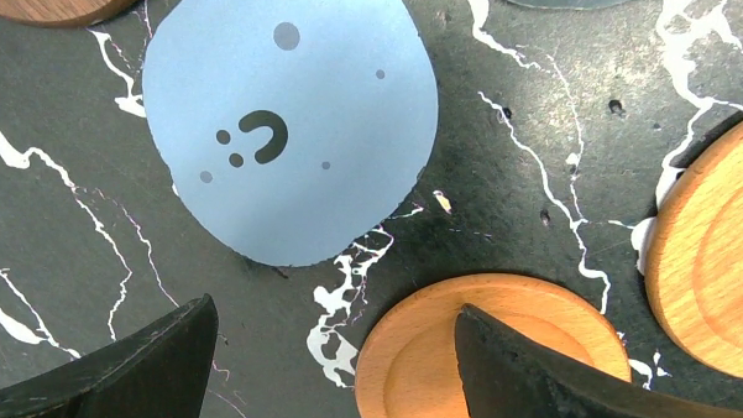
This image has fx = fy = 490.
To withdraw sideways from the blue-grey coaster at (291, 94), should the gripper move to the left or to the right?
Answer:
Right
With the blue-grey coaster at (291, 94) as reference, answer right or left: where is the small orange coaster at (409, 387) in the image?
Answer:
Right
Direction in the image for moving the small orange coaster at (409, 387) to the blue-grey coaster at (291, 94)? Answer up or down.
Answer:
Up
